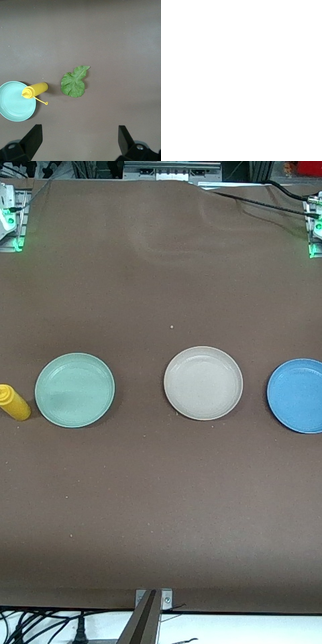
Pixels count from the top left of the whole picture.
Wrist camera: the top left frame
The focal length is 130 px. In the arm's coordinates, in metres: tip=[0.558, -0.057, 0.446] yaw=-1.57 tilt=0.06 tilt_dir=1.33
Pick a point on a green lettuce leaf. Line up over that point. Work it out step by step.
Green lettuce leaf: at (74, 82)
Going straight down, the gripper lands at: (92, 84)
Offset right in the picture ≈ -0.083 m
Offset up in the picture ≈ 0.010 m
Picture right, in the arm's axes = (cos(yaw), sin(yaw)) = (cos(-1.57), sin(-1.57)) = (0.001, -1.000)
Picture up, in the arm's axes = (-sin(yaw), cos(yaw)) = (1.000, 0.001)
Move = offset right × picture right + offset up × picture up = -0.083 × (0.001, -1.000) + 0.010 × (1.000, 0.001) = (0.010, 0.083) m
New position = tip + move = (0.558, -0.057) + (0.010, 0.083) = (0.568, 0.026) m
Distance to move = √(0.010² + 0.083²) = 0.084 m
Lined up before moving (within 0.02 m)? 0.084 ≥ 0.02, so no
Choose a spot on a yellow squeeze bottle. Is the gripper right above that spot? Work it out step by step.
Yellow squeeze bottle: at (35, 90)
Going straight down, the gripper lands at: (92, 84)
Offset right in the picture ≈ -0.214 m
Offset up in the picture ≈ -0.007 m
Picture right, in the arm's axes = (cos(yaw), sin(yaw)) = (cos(-1.57), sin(-1.57)) = (0.001, -1.000)
Picture up, in the arm's axes = (-sin(yaw), cos(yaw)) = (1.000, 0.001)
Move = offset right × picture right + offset up × picture up = -0.214 × (0.001, -1.000) + (-0.007) × (1.000, 0.001) = (-0.007, 0.214) m
New position = tip + move = (0.558, -0.057) + (-0.007, 0.214) = (0.551, 0.157) m
Distance to move = √((-0.007)² + 0.214²) = 0.214 m
Lined up (within 0.02 m)? 0.214 ≥ 0.02, so no
